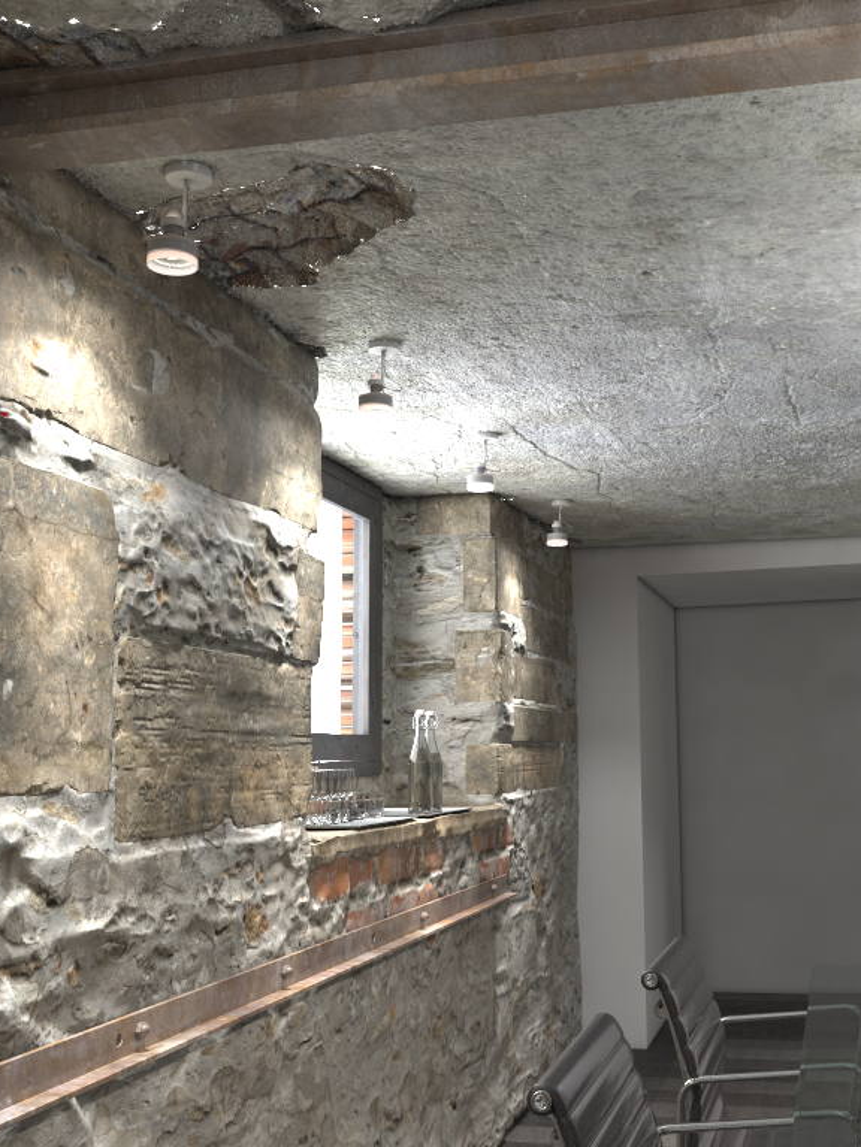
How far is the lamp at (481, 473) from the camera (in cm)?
376.2
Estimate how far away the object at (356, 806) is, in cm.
348.1
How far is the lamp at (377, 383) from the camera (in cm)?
291.6
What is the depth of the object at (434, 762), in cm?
397.2
